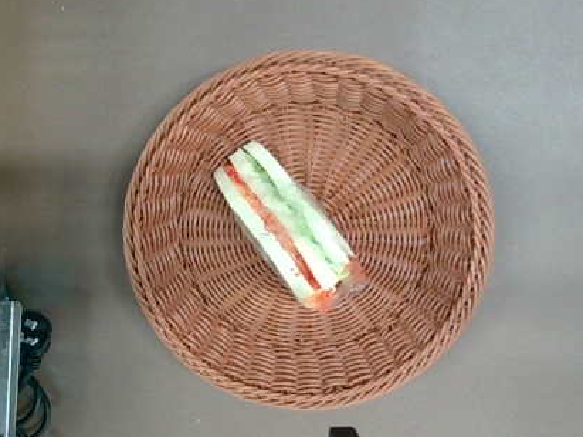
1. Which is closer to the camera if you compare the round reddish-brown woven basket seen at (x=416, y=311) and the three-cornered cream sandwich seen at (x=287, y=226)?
The three-cornered cream sandwich, I think.
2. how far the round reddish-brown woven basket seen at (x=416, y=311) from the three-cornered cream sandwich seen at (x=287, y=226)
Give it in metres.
Around 0.159m, point to point.
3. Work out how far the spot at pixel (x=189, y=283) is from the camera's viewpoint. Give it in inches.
About 19.3in.
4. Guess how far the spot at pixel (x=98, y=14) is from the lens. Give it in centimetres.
It's 45.8cm away.
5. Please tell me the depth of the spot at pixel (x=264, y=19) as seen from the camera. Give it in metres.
The spot at pixel (x=264, y=19) sits about 0.459m away.
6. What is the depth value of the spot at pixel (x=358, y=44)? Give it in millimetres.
463mm, roughly.
